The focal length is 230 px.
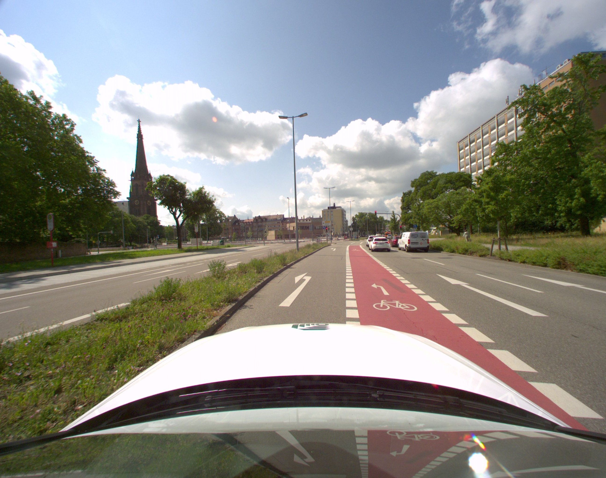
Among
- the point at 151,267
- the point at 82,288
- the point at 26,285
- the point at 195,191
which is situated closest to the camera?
the point at 82,288

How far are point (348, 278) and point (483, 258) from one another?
34.7ft

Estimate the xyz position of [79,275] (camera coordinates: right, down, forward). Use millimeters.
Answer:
(-13032, 2148, 12992)

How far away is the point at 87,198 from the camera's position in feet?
113

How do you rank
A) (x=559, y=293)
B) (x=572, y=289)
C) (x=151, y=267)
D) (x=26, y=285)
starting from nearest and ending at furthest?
(x=559, y=293) → (x=572, y=289) → (x=26, y=285) → (x=151, y=267)

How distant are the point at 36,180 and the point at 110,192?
49.3 feet

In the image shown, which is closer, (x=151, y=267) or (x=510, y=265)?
(x=510, y=265)

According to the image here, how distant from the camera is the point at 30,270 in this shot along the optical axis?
14.0 m

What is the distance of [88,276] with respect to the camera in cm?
1245

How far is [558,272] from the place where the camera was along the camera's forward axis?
8802mm

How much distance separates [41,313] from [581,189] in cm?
3126

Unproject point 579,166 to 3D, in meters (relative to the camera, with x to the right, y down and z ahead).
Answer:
(23.24, -6.01, 19.38)

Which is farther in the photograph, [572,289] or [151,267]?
[151,267]

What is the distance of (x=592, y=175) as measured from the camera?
17.0 metres

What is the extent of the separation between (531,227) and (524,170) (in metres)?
14.7

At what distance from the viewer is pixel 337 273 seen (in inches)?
374

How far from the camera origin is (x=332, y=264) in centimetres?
1262

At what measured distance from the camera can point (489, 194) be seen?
13125 millimetres

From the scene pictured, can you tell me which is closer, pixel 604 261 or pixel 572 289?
pixel 572 289

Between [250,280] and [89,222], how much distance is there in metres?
40.1

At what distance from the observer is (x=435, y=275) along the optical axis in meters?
8.61

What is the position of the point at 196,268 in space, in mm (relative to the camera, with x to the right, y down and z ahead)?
(-6466, 1783, 13186)

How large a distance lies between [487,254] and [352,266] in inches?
380
